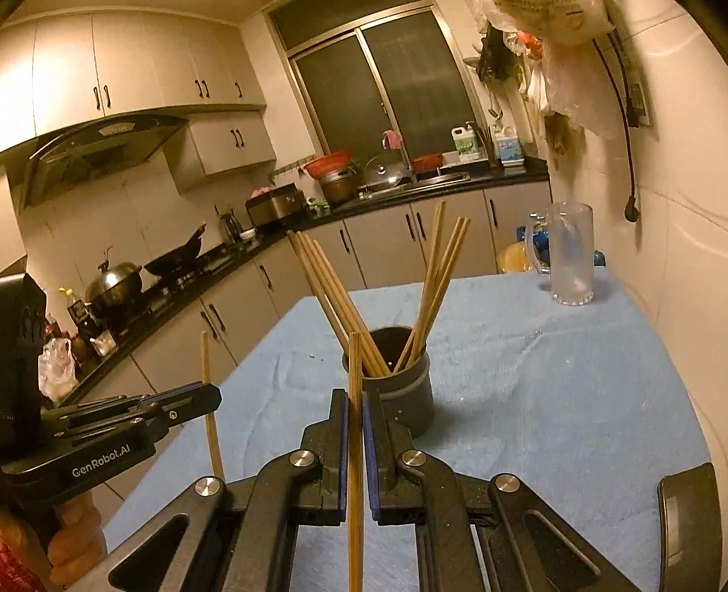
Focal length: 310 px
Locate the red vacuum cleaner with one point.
no red vacuum cleaner in view
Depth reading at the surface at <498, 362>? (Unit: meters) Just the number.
0.358
